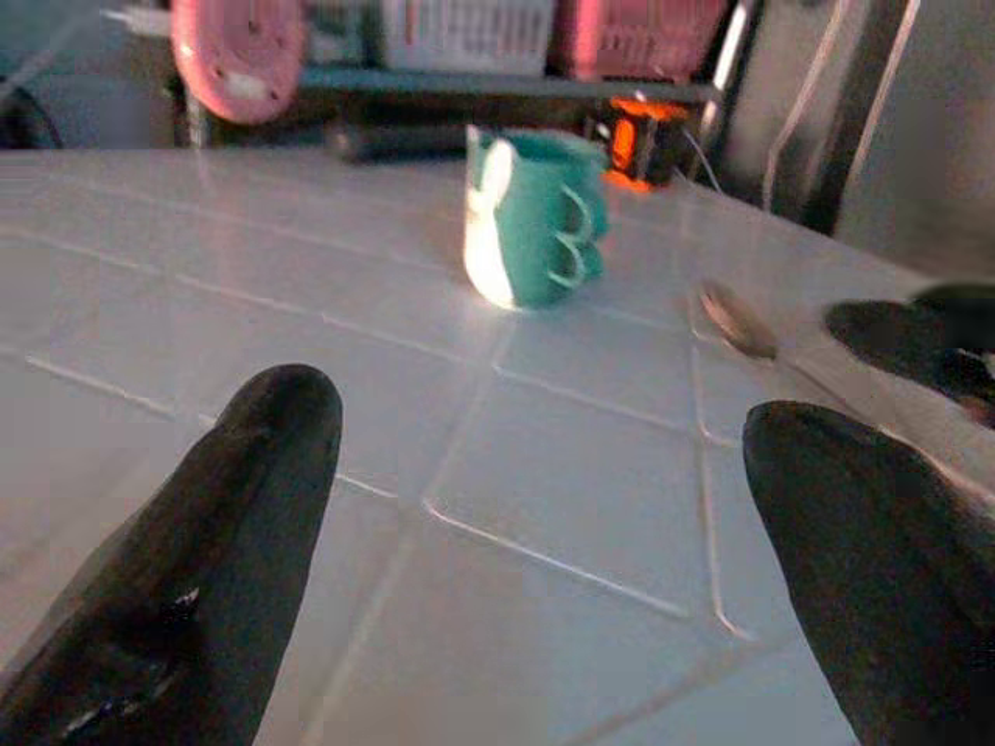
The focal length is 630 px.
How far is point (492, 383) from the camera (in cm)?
31.5
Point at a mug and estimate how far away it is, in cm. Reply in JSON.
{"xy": [537, 213], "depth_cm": 34.5}
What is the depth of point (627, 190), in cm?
68.5
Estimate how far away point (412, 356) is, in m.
0.33
